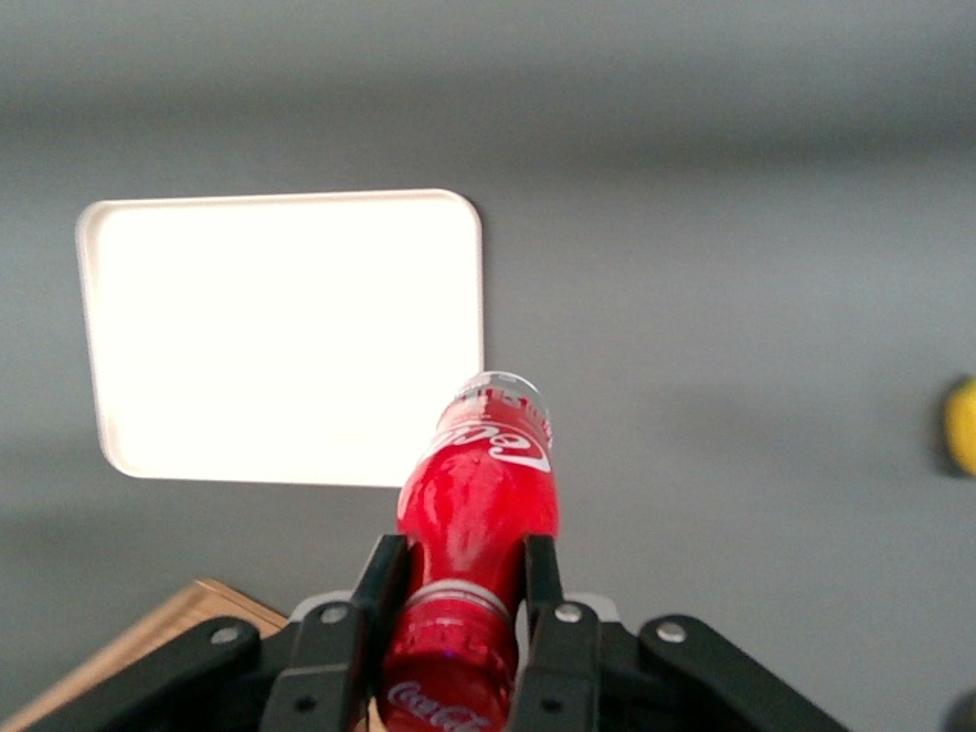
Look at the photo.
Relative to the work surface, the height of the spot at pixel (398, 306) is 0.0 inches.
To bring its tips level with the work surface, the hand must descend 14.8 inches.
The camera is 20.5 inches above the work surface.
